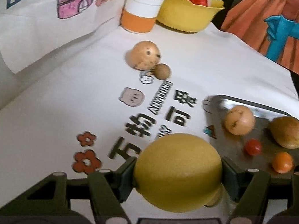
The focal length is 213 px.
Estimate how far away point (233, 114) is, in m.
0.305
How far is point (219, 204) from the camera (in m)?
0.220
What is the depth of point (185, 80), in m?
0.381
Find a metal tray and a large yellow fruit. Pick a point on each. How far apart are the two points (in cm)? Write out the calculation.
Metal tray: at (263, 113), depth: about 37.5 cm
Large yellow fruit: at (178, 173), depth: about 11.6 cm
Difference in the image plane: about 16.1 cm
Depth difference = 37.5 - 11.6 = 25.9 cm
Distance = sqrt(difference in the image plane^2 + depth difference^2) = sqrt(16.1^2 + 25.9^2) = 30.5 cm
